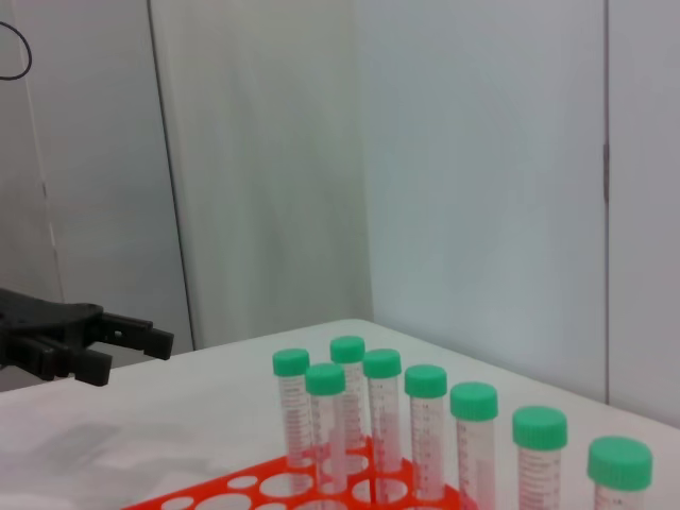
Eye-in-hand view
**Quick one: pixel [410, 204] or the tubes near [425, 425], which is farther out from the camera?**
Pixel [410, 204].

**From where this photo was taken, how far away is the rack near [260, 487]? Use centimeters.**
35.5 cm.

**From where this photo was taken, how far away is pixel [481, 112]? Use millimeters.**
649 mm.

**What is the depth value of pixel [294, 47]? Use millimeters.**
1122 mm.

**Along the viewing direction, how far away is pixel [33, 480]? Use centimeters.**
50.5 cm.

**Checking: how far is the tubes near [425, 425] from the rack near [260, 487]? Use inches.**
4.0 in.

